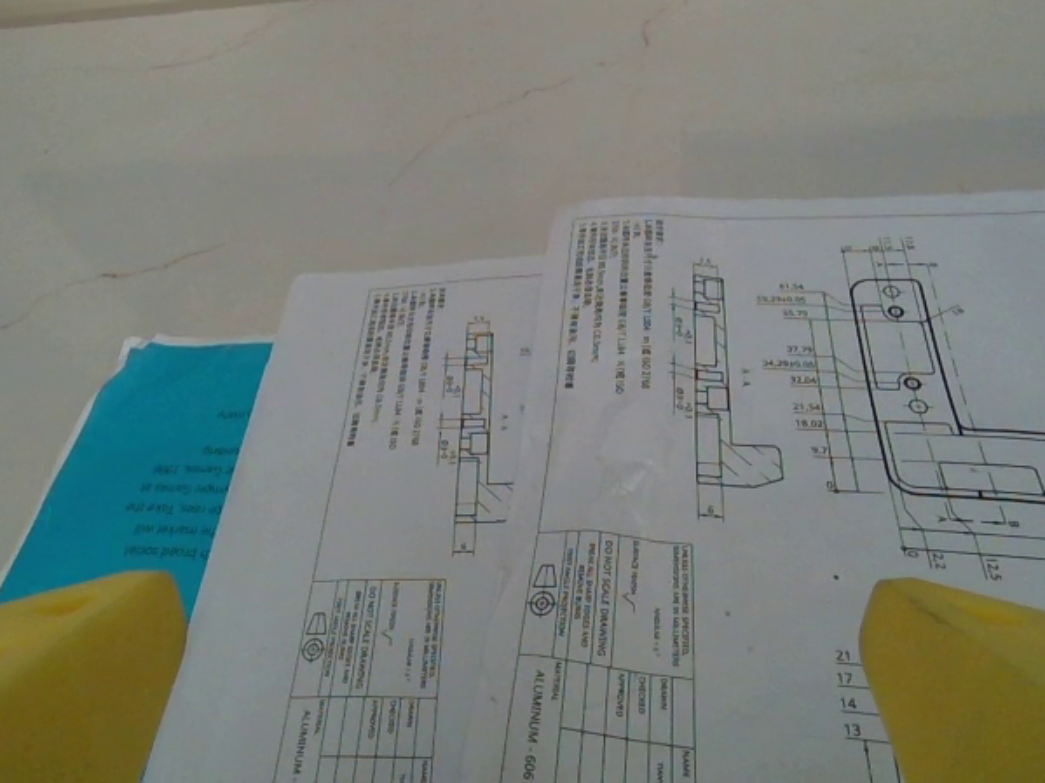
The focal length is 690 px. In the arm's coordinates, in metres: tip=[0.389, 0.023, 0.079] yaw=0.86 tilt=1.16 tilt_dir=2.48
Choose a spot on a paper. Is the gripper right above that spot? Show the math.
Paper: at (349, 592)
Spot straight below the gripper: (557, 722)
Offset right in the image ≈ -0.050 m
Offset up in the image ≈ 0.031 m
Image right, in the arm's axes = (cos(yaw), sin(yaw)) = (cos(0.86), sin(0.86)) = (0.652, 0.758)
Image up, in the arm's axes = (-sin(yaw), cos(yaw)) = (-0.758, 0.652)
Move = offset right × image right + offset up × image up = -0.050 × (0.652, 0.758) + 0.031 × (-0.758, 0.652) = (-0.056, -0.018) m
Goal = tip + move = (0.389, 0.023) + (-0.056, -0.018) = (0.333, 0.005) m
Length of the move = √((-0.056)² + (-0.018)²) = 0.059 m
Lined up (within 0.02 m)? 0.059 ≥ 0.02, so no
